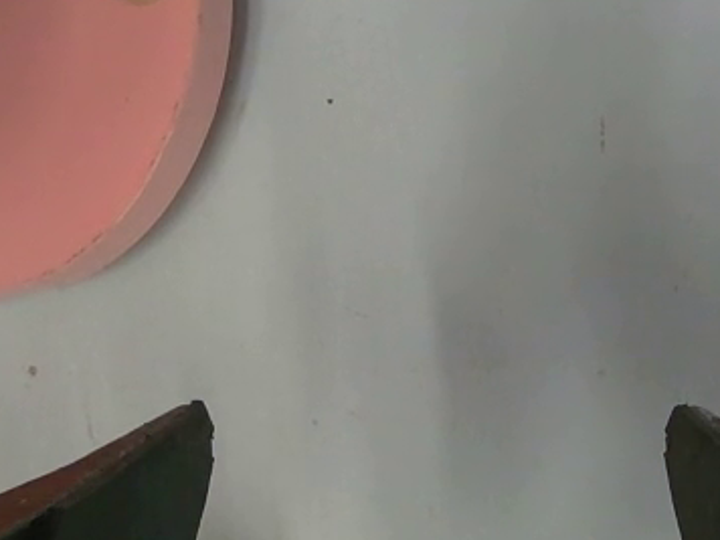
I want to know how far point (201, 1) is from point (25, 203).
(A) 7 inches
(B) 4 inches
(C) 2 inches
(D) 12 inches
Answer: (B) 4 inches
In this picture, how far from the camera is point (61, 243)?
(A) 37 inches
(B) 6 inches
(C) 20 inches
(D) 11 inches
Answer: (D) 11 inches
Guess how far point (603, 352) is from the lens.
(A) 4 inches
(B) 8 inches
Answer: (B) 8 inches
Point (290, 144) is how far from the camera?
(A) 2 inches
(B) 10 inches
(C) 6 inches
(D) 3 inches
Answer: (B) 10 inches
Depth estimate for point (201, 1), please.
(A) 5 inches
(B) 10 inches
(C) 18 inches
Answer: (B) 10 inches
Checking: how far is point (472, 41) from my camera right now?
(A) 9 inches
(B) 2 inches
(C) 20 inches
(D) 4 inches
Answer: (A) 9 inches
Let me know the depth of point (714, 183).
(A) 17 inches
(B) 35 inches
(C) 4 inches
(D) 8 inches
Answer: (D) 8 inches
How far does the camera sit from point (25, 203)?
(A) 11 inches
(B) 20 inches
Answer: (A) 11 inches
